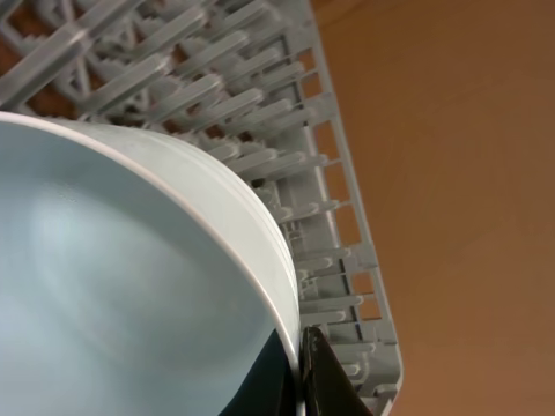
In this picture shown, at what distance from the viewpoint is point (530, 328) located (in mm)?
478

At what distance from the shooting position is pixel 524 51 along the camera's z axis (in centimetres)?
44.3

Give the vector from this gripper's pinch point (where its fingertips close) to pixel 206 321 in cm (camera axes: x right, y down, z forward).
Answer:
(-3.2, 0.9, 5.1)

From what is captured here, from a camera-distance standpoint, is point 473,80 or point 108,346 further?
point 473,80

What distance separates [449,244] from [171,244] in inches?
18.39

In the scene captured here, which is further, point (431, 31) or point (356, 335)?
point (431, 31)

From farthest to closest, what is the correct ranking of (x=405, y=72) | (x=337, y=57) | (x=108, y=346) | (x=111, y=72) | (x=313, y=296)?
(x=337, y=57), (x=405, y=72), (x=313, y=296), (x=111, y=72), (x=108, y=346)

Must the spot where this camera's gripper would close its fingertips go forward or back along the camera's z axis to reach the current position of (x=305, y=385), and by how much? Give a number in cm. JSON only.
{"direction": "back", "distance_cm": 2.4}

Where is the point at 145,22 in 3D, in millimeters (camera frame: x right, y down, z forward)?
(-108, -152, 310)

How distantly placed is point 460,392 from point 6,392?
0.579 meters

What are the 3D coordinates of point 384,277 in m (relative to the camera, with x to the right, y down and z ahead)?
(0.163, 0.106, 0.562)

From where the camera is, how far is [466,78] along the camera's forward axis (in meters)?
0.477

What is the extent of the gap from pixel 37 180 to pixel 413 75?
49.9 centimetres

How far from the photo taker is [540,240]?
1.506ft

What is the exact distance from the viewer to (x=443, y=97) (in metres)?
0.493

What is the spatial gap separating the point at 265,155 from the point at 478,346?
0.422m

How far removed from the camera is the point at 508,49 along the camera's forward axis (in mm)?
451

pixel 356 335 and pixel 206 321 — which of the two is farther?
pixel 356 335

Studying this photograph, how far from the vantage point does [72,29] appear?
18.7cm

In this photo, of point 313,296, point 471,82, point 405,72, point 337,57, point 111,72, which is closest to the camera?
point 111,72

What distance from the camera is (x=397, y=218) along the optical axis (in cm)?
54.2

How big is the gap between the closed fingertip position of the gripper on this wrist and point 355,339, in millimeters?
382

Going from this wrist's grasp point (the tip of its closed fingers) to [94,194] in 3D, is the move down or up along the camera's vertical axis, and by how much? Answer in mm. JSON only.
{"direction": "up", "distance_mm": 39}

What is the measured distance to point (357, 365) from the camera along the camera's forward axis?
0.427 meters

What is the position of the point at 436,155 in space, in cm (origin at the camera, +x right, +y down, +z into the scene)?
(21.9, -7.2, 50.5)

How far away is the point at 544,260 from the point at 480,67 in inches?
10.29

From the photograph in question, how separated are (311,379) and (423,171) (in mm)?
499
